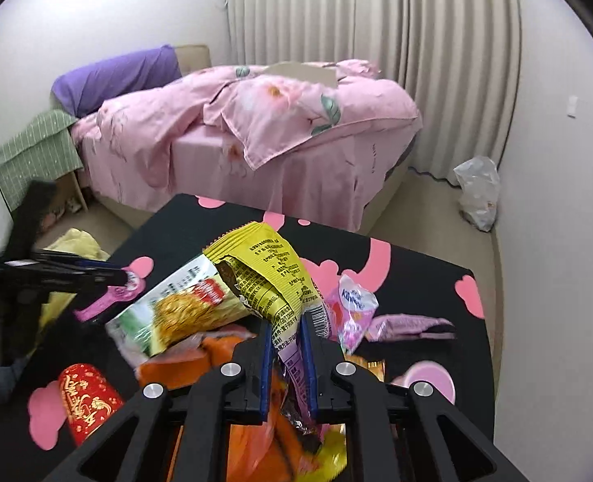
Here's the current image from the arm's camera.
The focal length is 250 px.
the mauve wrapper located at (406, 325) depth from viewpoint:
236 mm.
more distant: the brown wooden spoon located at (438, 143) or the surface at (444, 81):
No brown wooden spoon visible.
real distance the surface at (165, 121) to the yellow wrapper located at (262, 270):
606 mm.
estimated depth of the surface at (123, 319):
196 mm.
